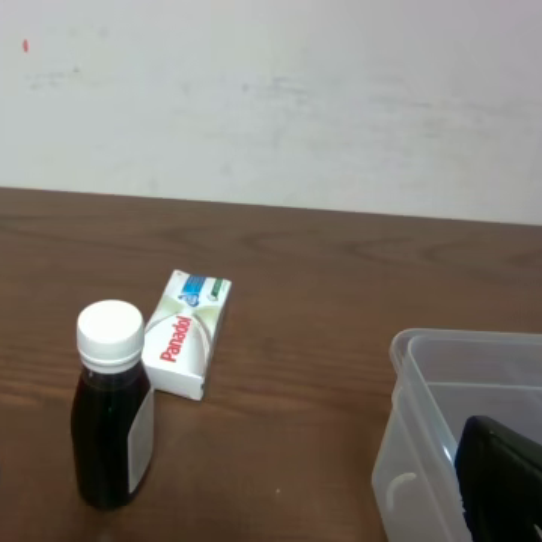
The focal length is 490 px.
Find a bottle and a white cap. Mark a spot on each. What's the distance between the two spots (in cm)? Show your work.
Bottle: at (112, 413), depth ≈ 22.4 cm
White cap: at (109, 321), depth ≈ 21.9 cm
Offset in the image plane ≈ 4.3 cm
Depth offset = 22.4 − 21.9 = 0.5 cm
Total distance = √(offset in the image plane² + depth offset²) = √(4.3² + 0.5²) = 4.3 cm
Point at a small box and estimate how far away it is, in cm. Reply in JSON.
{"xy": [182, 328], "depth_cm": 35.0}
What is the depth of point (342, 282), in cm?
48.2
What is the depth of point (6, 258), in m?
0.474
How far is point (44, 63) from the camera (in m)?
0.534
